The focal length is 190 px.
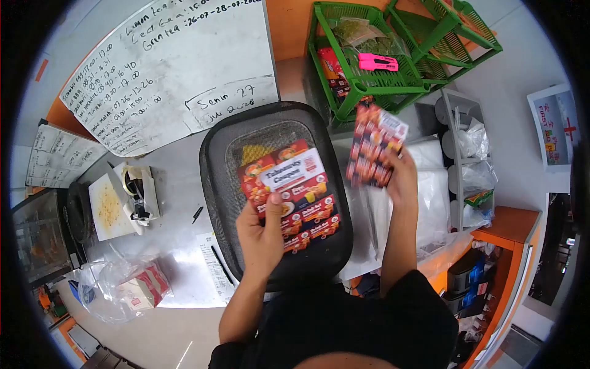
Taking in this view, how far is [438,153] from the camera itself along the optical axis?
50.6 cm

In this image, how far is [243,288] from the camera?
250 millimetres

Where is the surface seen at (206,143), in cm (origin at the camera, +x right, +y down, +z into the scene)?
(-25.7, -12.0, 47.6)

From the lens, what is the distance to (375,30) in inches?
12.08

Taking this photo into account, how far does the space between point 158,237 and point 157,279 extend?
0.504 ft

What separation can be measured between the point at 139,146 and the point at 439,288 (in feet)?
3.907

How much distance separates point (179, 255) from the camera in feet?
1.549

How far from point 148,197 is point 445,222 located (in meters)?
0.927

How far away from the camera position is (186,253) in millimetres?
475

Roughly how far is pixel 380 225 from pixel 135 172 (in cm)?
72.2

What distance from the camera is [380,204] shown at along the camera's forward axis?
49.8cm

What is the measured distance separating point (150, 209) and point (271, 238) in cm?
44.3

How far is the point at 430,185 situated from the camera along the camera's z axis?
0.475 meters

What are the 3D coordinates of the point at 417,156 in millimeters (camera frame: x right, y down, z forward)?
(367, -91, 494)

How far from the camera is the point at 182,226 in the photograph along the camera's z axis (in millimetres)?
475

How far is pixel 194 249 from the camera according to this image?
1.571ft

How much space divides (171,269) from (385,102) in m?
0.837

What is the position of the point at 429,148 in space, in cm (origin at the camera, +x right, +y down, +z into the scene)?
(43.1, -12.6, 50.2)
